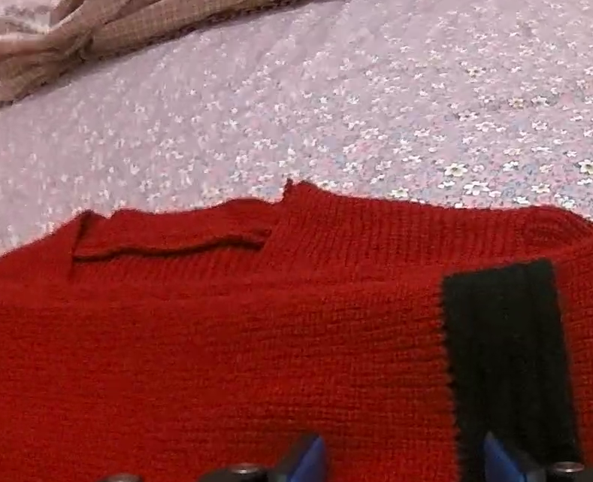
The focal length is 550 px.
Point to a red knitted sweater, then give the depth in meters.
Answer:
(216, 367), 0.198 meters

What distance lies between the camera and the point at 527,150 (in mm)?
282

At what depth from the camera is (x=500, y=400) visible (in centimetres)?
14.6

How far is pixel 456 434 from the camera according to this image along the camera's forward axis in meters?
0.147

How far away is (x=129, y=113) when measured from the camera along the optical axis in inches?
18.74

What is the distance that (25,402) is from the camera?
0.211 m

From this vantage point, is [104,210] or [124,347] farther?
[104,210]

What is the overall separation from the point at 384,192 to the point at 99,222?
16.9cm

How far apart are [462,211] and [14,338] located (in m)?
0.215

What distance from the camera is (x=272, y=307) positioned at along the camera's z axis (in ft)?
0.694

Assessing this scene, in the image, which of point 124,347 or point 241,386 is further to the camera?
point 124,347

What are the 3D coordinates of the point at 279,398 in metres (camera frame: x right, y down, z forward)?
(-0.006, 0.051, 0.178)

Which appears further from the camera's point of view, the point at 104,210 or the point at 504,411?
the point at 104,210

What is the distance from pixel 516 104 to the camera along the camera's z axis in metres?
0.326

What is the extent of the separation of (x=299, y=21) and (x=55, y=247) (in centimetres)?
34.4

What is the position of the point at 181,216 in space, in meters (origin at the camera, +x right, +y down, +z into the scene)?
(-0.064, -0.015, 0.308)

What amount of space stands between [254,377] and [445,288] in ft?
0.236

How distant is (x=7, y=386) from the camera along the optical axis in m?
0.220
